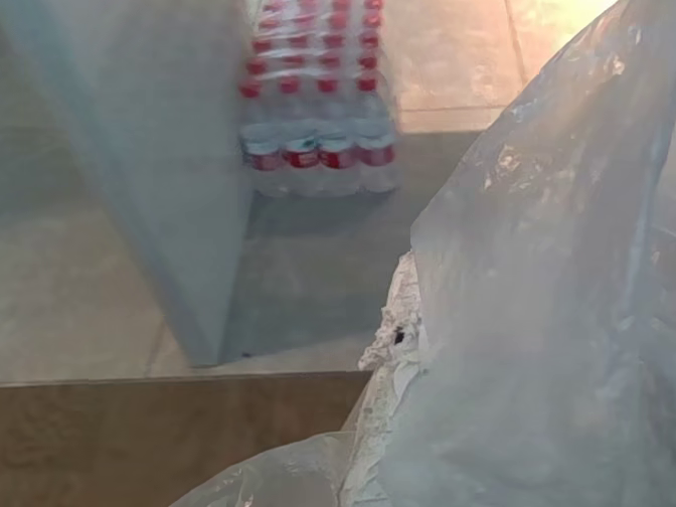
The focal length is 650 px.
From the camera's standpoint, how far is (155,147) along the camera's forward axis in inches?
30.35

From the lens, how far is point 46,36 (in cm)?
57.9

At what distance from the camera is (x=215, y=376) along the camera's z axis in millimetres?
930

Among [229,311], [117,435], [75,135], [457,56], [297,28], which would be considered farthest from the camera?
[457,56]

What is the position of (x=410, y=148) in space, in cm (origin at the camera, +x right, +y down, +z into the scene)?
(13.9, -19.7, 123.4)

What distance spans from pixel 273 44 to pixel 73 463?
28.20 inches

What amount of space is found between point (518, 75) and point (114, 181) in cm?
95.1

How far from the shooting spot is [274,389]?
0.904m

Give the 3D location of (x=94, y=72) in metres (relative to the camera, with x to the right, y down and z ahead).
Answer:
(-0.224, -0.166, 0.642)

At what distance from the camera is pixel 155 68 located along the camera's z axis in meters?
0.778

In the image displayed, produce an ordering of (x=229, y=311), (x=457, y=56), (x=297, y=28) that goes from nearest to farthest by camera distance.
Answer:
1. (x=229, y=311)
2. (x=297, y=28)
3. (x=457, y=56)

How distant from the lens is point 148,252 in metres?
0.772

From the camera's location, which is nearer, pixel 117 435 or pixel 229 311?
pixel 117 435

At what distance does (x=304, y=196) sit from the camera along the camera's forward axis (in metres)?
1.171

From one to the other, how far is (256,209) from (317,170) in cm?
13.1

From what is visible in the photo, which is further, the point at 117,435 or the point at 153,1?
the point at 117,435

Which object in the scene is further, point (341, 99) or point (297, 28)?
point (297, 28)

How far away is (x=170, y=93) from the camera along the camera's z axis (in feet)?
2.696

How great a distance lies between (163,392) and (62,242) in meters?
0.394

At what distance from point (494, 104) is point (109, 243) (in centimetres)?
77.1

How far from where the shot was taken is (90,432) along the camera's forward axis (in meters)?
0.896

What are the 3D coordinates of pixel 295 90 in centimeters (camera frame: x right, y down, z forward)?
(-6.4, -25.3, 104.5)

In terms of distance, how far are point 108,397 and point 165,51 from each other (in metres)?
0.470
